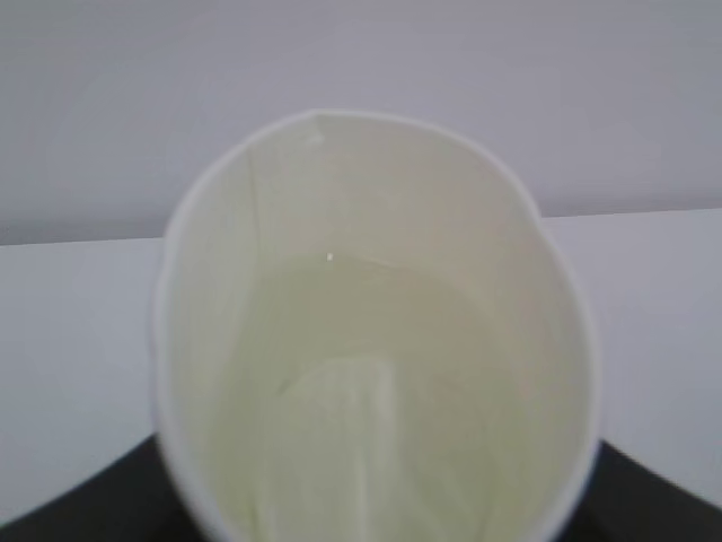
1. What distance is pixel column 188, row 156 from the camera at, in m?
approx. 0.411 meters
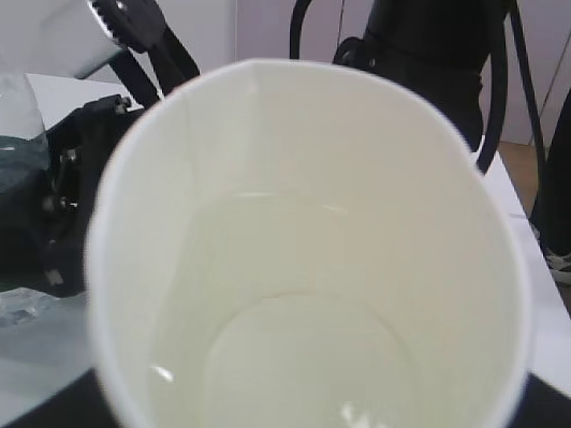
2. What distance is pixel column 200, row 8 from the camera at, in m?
approx. 1.250 meters
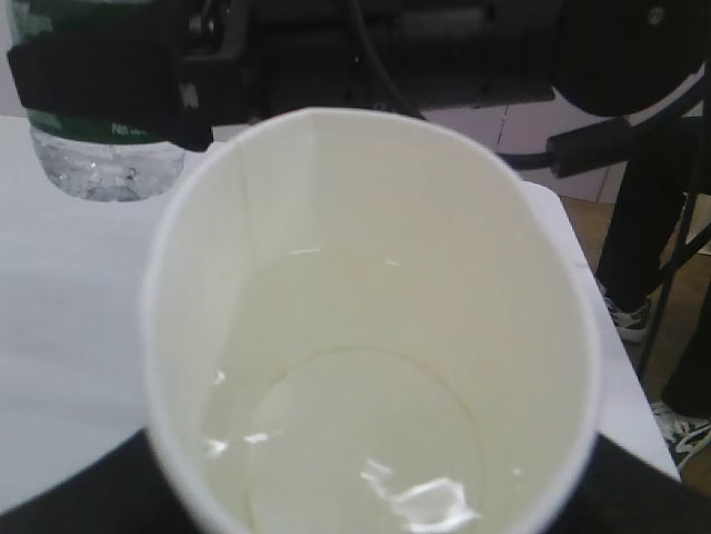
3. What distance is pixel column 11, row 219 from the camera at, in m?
approx. 0.394 meters
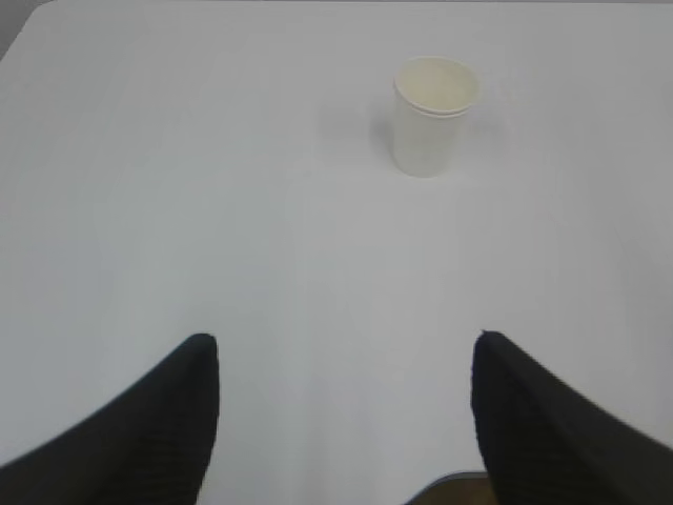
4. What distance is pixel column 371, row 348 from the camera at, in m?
approx. 0.380 meters
